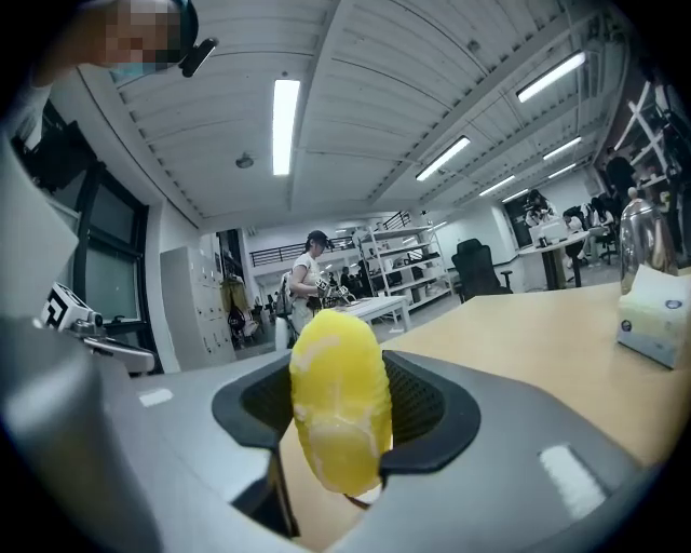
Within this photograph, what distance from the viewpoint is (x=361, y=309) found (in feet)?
4.130

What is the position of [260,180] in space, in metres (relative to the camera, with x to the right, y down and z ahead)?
(-1.332, -1.417, 2.217)

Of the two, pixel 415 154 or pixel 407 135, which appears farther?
pixel 415 154

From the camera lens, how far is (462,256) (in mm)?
1818

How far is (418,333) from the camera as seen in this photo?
0.508m

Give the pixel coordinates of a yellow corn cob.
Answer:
[337, 406]

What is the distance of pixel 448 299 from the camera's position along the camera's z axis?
10.958 feet

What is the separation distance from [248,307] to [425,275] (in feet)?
13.585

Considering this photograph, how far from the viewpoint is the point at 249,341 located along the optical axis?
3.005 m

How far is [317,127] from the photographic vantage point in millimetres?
1598

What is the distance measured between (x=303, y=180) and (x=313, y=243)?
1704 mm

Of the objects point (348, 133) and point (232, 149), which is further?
point (348, 133)

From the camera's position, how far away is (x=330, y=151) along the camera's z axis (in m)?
2.015

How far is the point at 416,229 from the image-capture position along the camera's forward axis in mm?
3629

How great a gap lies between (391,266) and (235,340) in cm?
347.5

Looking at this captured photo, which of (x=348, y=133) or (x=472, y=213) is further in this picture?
(x=472, y=213)

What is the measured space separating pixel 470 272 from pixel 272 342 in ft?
10.754

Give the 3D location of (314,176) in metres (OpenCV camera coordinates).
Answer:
(-0.520, -1.604, 2.530)
